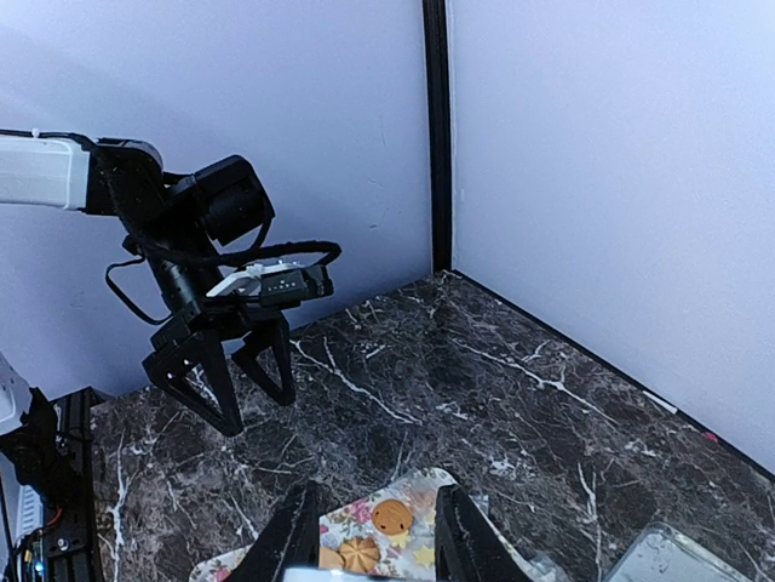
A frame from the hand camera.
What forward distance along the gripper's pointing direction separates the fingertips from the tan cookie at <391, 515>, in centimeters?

18.2

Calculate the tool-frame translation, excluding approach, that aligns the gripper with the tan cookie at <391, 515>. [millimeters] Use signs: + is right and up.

+15, -280

